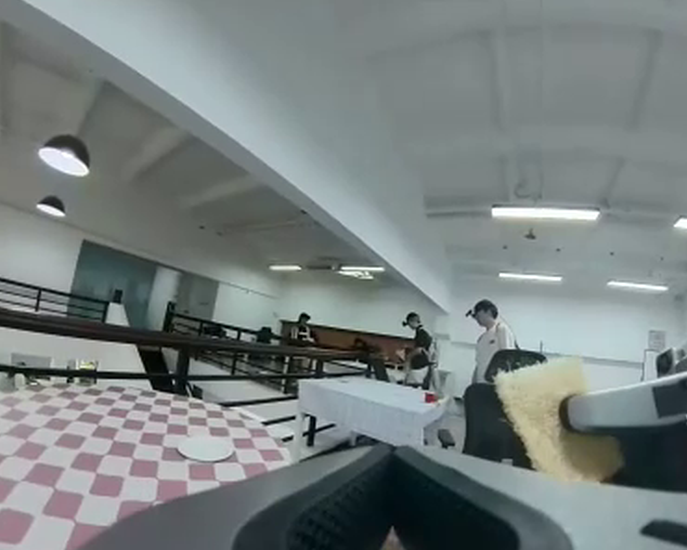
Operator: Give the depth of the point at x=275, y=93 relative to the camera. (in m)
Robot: The camera is 1.846 m from the point at x=275, y=93.
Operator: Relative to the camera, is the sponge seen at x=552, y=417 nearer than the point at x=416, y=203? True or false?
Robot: true
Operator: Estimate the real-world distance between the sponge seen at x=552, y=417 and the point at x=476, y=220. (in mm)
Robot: They're about 4983 mm apart.
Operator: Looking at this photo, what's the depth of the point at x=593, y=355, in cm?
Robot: 434.6 cm from the camera.
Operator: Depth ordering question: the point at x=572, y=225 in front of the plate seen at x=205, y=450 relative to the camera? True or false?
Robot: false
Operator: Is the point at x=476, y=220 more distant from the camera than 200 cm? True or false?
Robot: true
